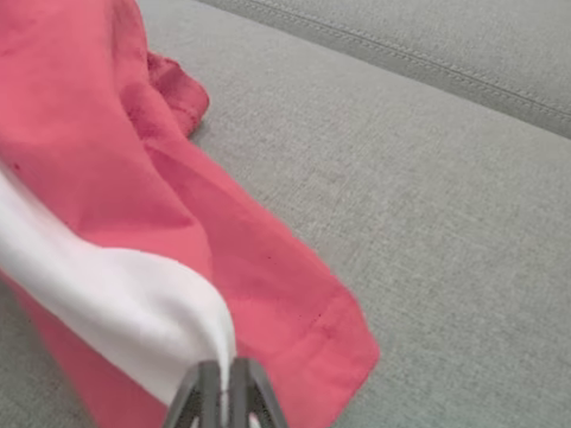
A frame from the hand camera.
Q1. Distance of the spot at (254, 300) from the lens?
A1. 5.8 inches.

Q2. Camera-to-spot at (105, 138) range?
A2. 6.1 inches.

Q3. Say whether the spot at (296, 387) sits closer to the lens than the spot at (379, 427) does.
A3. Yes.

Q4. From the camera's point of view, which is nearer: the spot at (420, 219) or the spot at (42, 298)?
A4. The spot at (42, 298).

